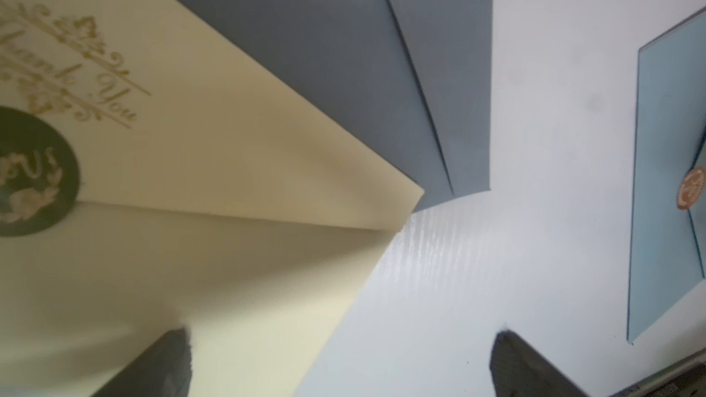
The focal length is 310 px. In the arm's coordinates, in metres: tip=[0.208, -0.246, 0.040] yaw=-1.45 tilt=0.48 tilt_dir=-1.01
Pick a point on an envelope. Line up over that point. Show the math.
Envelope: pixel (695, 61)
Spot straight below the gripper: (308, 289)
Error right in the picture ≈ 0.232 m
Error up in the picture ≈ 0.083 m
Picture right, in the arm's axes = (cos(yaw), sin(yaw)) = (cos(-1.45), sin(-1.45)) = (0.121, -0.993)
Picture up, in the arm's axes = (-sin(yaw), cos(yaw)) = (0.993, 0.121)
Move = error right × picture right + error up × picture up = 0.232 × (0.121, -0.993) + 0.083 × (0.993, 0.121) = (0.110, -0.220) m
Goal = tip + move = (0.208, -0.246) + (0.110, -0.220) = (0.318, -0.466) m
Length of the move = √(0.110² + (-0.220)²) = 0.246 m
Lined up before moving (within 0.02 m)? 0.246 ≥ 0.02, so no
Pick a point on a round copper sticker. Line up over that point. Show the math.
Round copper sticker: pixel (695, 180)
Spot straight below the gripper: (308, 289)
Error right in the picture ≈ 0.279 m
Error up in the picture ≈ 0.009 m
Picture right, in the arm's axes = (cos(yaw), sin(yaw)) = (cos(-1.45), sin(-1.45)) = (0.121, -0.993)
Picture up, in the arm's axes = (-sin(yaw), cos(yaw)) = (0.993, 0.121)
Move = error right × picture right + error up × picture up = 0.279 × (0.121, -0.993) + 0.009 × (0.993, 0.121) = (0.043, -0.276) m
Goal = tip + move = (0.208, -0.246) + (0.043, -0.276) = (0.251, -0.522) m
Length of the move = √(0.043² + (-0.276)²) = 0.279 m
Lined up before moving (within 0.02 m)? 0.279 ≥ 0.02, so no
